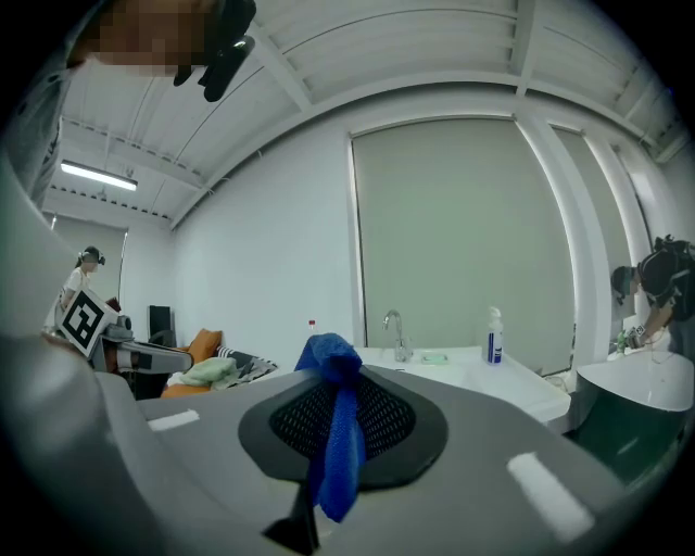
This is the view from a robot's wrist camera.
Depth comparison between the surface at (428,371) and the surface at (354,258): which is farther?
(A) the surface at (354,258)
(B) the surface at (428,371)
(A)
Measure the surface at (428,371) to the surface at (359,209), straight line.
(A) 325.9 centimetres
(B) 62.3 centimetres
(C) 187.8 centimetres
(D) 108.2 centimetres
(D)
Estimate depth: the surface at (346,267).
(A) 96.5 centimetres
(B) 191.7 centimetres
(A)
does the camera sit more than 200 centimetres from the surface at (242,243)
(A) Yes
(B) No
(B)
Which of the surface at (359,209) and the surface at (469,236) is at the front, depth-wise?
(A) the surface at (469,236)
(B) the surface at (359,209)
(A)
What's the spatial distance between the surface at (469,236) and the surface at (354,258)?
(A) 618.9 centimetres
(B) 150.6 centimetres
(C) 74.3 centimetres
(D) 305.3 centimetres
(C)
